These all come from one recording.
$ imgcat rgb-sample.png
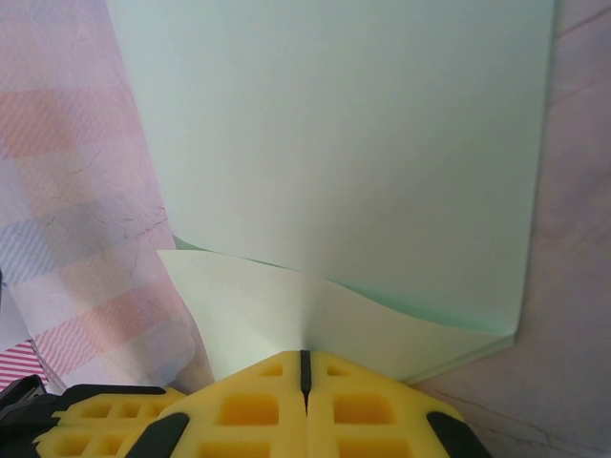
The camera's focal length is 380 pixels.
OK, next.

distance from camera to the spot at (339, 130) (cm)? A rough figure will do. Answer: 6cm
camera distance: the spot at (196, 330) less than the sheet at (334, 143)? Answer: no
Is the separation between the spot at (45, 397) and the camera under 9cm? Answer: no
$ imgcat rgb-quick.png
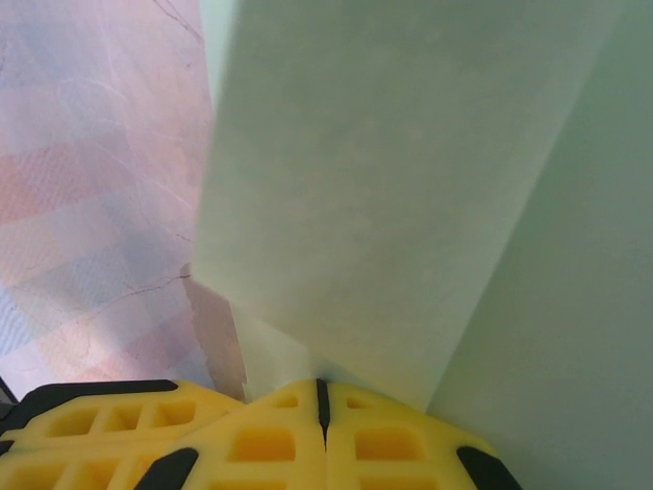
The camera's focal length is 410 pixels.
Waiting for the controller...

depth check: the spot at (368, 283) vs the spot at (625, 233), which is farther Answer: the spot at (368, 283)
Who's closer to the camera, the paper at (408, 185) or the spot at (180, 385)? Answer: the paper at (408, 185)
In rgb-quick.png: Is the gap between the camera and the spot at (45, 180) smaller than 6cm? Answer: no
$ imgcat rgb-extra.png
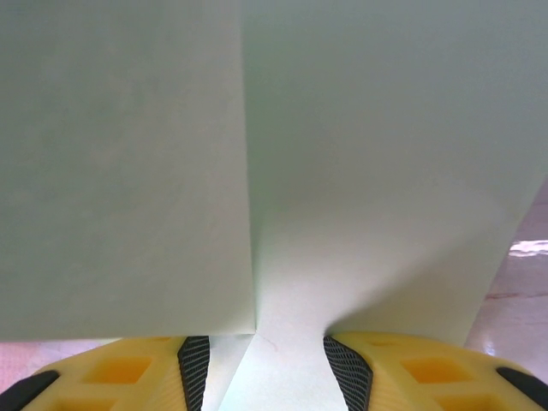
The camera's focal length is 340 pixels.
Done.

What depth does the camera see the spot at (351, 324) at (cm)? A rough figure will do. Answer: 7cm
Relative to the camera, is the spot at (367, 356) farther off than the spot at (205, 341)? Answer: no
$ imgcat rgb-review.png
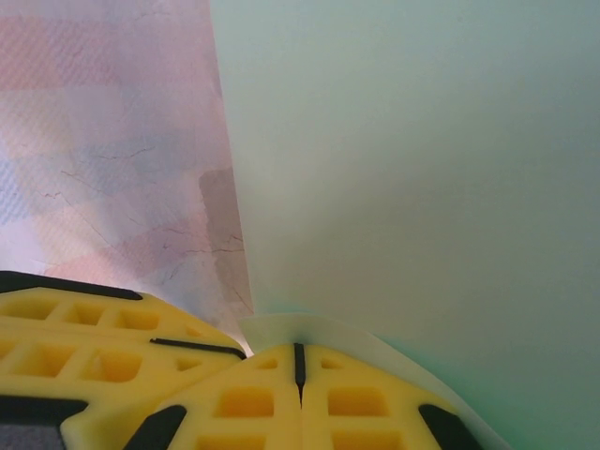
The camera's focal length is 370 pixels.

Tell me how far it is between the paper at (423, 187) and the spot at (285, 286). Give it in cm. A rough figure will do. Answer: 4cm
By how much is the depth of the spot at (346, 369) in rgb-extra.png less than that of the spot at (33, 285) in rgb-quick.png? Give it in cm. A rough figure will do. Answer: 13cm
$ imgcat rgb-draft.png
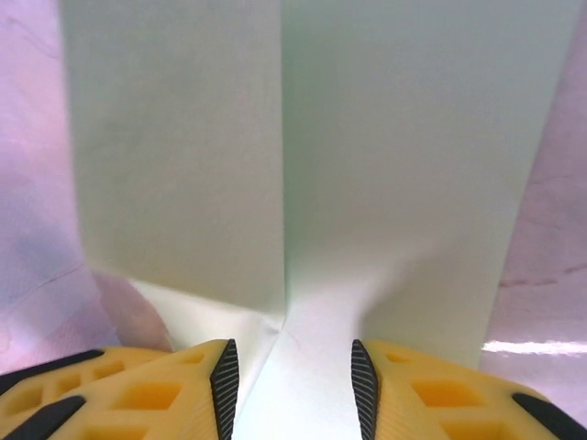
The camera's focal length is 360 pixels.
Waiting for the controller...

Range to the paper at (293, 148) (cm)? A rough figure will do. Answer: 8cm
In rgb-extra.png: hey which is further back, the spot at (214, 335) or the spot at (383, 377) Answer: the spot at (214, 335)
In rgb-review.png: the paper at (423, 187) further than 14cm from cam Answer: no
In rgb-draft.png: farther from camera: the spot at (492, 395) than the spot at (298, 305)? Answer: no
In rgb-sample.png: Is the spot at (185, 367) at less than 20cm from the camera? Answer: yes
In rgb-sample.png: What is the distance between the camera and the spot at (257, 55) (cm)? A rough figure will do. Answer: 7cm
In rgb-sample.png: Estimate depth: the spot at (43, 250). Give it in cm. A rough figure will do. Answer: 26cm
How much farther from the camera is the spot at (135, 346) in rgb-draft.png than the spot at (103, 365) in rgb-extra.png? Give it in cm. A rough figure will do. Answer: 8cm
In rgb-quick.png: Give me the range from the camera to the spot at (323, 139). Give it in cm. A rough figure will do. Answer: 6cm
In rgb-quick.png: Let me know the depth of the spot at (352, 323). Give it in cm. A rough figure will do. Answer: 8cm
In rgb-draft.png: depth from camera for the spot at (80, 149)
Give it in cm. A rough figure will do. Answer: 10cm
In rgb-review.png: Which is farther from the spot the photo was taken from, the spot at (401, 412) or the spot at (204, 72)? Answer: the spot at (204, 72)
